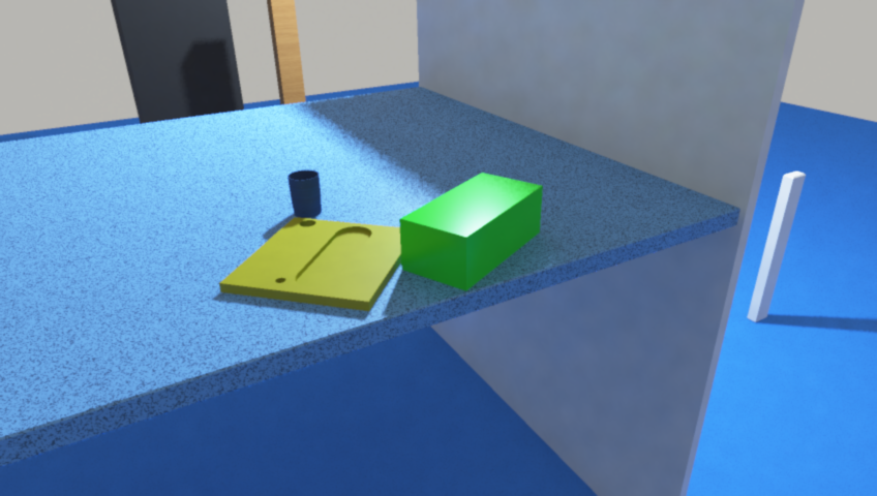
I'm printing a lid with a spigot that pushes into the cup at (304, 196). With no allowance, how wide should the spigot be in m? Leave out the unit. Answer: 0.04
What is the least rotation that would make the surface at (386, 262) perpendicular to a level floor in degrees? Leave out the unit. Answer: 89
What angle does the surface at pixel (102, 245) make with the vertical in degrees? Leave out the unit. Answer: 90
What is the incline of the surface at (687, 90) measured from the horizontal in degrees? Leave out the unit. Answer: 90
